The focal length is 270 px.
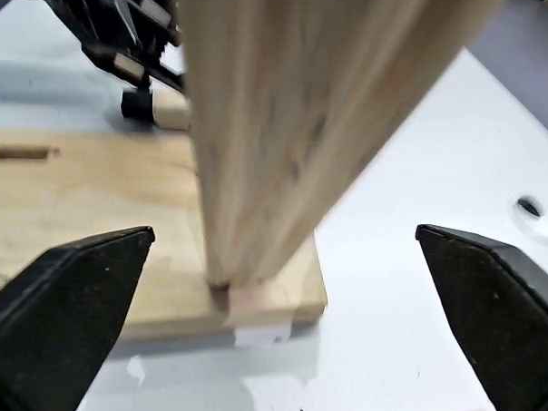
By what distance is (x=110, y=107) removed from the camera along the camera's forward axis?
27.0cm

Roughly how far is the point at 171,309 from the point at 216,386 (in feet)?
0.16

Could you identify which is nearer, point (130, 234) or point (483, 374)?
point (483, 374)

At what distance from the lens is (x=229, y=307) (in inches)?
6.00

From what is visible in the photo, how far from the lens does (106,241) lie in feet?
0.25

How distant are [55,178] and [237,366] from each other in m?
0.17

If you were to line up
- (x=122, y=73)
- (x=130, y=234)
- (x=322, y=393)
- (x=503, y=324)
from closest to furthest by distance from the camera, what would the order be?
(x=503, y=324) → (x=130, y=234) → (x=322, y=393) → (x=122, y=73)

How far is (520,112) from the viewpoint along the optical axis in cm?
37.1

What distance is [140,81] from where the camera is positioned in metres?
0.21

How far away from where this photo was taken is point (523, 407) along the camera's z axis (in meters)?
0.05

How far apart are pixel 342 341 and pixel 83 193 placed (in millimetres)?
189

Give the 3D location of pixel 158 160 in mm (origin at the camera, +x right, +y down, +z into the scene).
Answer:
(-85, -33, 207)

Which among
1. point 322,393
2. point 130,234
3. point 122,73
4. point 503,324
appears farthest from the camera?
point 122,73

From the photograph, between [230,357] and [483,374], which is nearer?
[483,374]

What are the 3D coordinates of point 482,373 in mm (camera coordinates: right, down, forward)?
(52, 42, 65)

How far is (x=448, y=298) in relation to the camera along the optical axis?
80mm

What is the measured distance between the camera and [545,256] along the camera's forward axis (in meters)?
0.23

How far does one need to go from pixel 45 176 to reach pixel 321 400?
0.716ft

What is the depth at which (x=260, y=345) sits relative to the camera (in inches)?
6.34

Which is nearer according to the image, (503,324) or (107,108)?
(503,324)

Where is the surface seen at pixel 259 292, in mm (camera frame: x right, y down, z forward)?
(-8, 51, 160)

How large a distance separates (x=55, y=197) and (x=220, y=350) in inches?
5.46

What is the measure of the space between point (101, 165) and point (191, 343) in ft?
0.44
